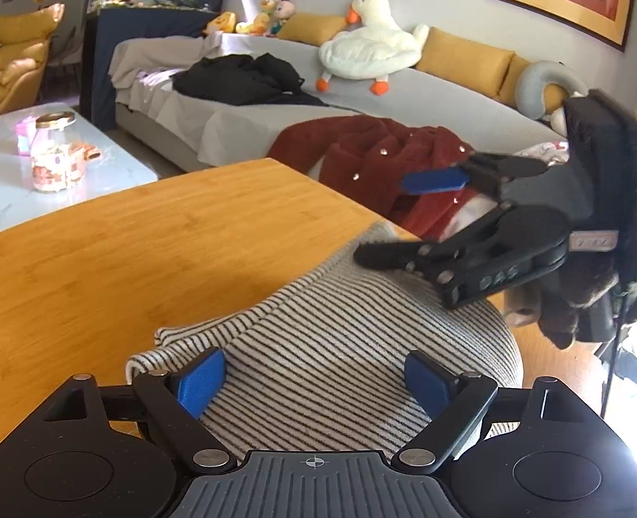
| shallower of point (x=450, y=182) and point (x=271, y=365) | point (x=271, y=365) |
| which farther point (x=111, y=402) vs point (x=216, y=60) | point (x=216, y=60) |
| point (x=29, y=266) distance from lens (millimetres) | 224 |
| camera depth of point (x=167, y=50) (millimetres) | 1821 |
